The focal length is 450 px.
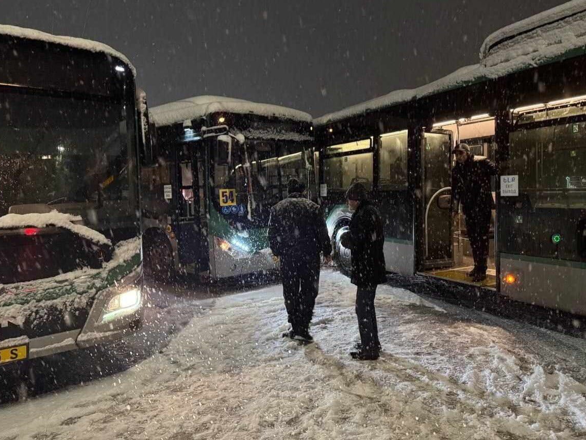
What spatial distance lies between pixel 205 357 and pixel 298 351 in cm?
100

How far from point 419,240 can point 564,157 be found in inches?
103

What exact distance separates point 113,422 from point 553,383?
3.72 meters

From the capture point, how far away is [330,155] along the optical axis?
8935mm

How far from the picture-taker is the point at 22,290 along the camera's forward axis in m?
3.74

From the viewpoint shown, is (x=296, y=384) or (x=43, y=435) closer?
(x=43, y=435)

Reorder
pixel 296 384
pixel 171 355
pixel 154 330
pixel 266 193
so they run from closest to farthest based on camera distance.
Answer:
pixel 296 384
pixel 171 355
pixel 154 330
pixel 266 193

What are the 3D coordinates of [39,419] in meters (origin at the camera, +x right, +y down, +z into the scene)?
(-2.02, 1.59, 3.62)

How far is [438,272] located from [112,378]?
5397 mm

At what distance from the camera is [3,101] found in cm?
398

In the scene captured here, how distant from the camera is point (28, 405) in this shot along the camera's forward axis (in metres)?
3.94

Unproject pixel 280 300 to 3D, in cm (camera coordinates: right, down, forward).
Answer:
(-19, 126, 705)

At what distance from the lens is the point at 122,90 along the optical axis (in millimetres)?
4634

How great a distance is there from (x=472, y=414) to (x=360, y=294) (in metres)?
1.45

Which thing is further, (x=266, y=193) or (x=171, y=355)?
(x=266, y=193)

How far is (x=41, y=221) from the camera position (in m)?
4.03

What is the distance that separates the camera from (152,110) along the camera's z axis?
31.3ft

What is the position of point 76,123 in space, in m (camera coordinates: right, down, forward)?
(-2.09, -0.93, 4.36)

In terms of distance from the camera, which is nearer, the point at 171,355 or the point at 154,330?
the point at 171,355

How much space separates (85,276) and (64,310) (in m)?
0.33

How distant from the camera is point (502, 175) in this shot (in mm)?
5863

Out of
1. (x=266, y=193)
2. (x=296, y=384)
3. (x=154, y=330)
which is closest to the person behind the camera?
(x=296, y=384)

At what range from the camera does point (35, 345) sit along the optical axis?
12.2ft
